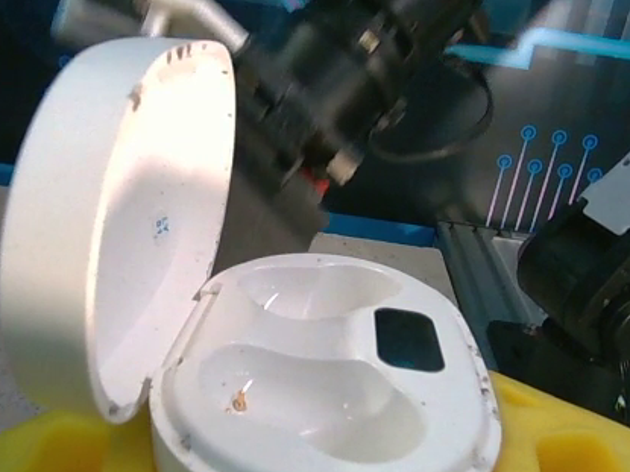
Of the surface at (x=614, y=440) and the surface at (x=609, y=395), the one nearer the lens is the surface at (x=614, y=440).
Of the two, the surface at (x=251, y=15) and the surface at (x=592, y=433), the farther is the surface at (x=251, y=15).
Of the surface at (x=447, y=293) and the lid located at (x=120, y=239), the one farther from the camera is the surface at (x=447, y=293).
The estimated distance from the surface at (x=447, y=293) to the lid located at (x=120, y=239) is 52.9 cm.
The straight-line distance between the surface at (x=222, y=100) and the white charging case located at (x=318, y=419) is 4.9 cm.
